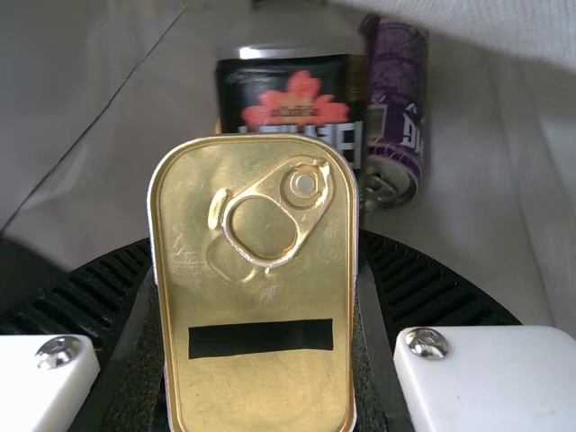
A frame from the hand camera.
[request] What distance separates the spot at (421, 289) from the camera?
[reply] 84 millimetres.
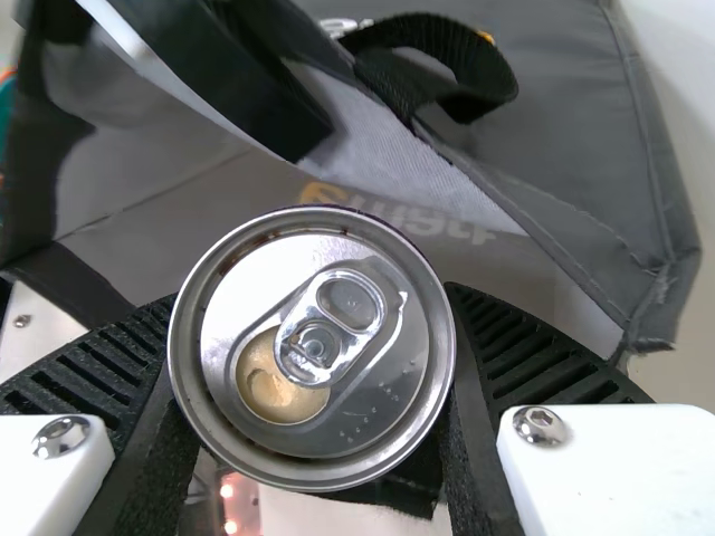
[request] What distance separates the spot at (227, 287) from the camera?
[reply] 88 millimetres.
